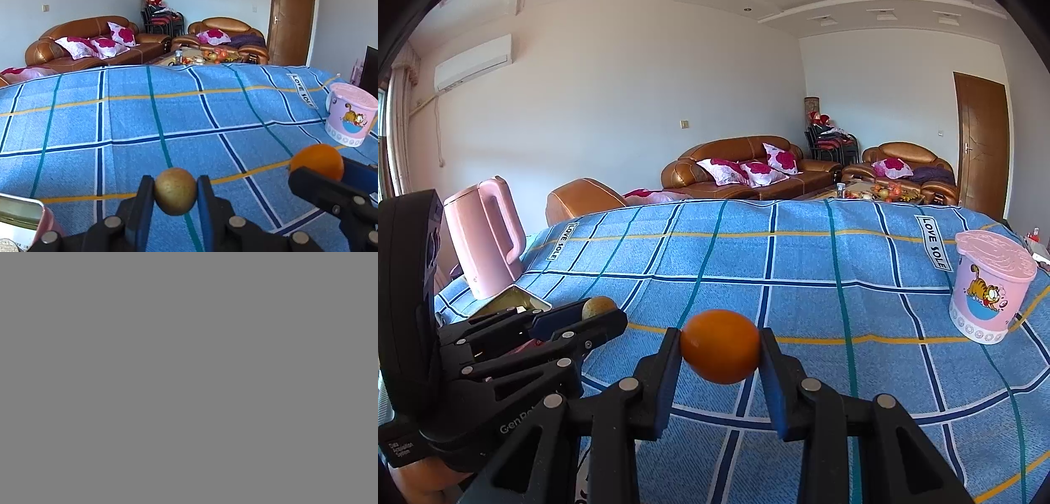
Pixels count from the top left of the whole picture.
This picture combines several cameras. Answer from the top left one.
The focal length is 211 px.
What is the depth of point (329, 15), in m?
2.536
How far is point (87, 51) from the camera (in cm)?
196.5
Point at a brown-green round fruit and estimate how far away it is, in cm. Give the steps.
Position in the image: (175, 191)
Edge pixels: (175, 167), (175, 216)
Apparent size = 216 - 167 = 49 px
True size: about 2.7 cm
Depth = focal length * true size / apparent size = 211 * 2.7 / 49 = 11.6 cm
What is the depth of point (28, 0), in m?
1.644
